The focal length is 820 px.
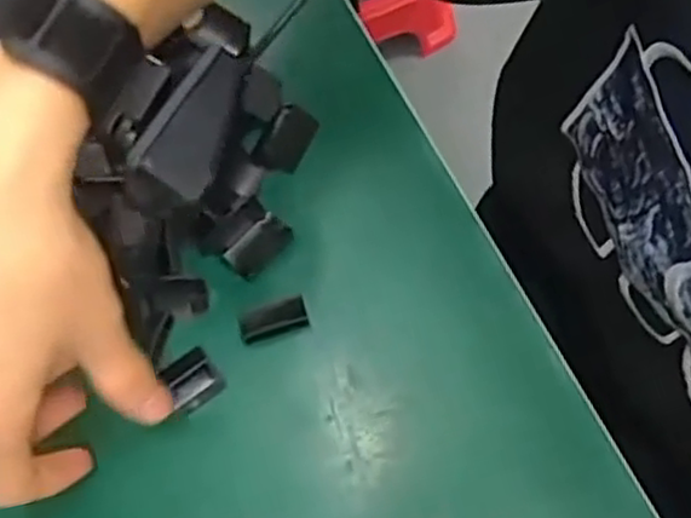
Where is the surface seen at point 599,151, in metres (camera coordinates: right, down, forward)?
(0.102, -0.043, 0.317)

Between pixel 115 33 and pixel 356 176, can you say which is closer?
pixel 115 33

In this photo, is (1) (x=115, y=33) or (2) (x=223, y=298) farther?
(2) (x=223, y=298)

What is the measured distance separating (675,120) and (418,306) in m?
0.167

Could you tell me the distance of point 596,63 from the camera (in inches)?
11.93

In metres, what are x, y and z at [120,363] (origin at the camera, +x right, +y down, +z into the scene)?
(-0.088, 0.042, 0.337)

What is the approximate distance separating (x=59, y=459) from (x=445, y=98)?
3.616 feet

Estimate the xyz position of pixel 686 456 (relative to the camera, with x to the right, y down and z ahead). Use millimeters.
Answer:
(154, 89, 351)

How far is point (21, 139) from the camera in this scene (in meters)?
0.282

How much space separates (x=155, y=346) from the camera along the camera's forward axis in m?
0.397

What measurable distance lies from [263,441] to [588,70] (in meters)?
0.217

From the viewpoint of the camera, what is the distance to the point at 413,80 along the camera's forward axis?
4.339 ft

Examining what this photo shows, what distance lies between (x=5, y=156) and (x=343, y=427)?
0.614 feet

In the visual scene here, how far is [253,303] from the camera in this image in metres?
0.398

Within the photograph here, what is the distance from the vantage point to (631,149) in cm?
29.2

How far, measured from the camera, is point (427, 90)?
53.02 inches

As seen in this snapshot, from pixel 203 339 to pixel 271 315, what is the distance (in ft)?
0.109

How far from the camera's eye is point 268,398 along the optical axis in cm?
38.7

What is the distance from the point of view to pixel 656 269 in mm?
294

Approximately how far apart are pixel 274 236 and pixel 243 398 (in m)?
0.079
